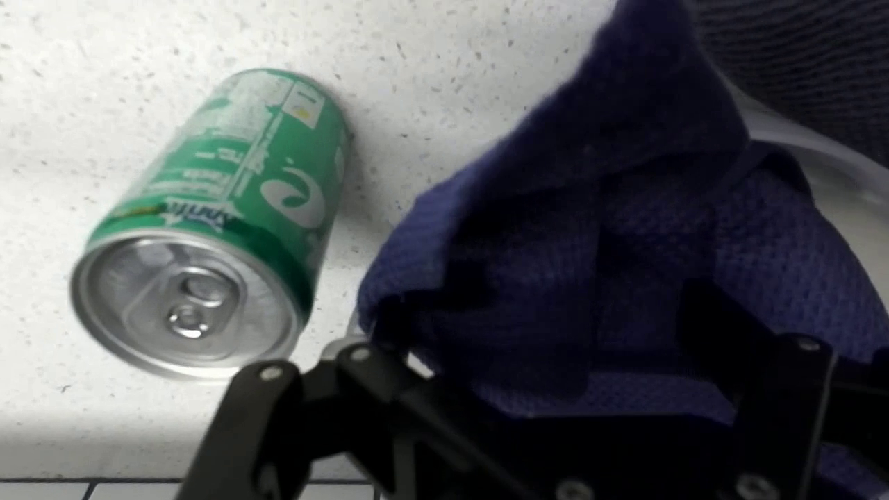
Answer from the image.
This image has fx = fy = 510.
Input: How wide is the green can where the fingers would close on it, in cm?
Output: Around 5.5 centimeters
Input: Depth check: which is nearer the camera, the green can or the blue towel?
Output: The green can
Input: Could you tell me how long the green can is in the real world, in cm?
Output: Around 10.8 centimeters
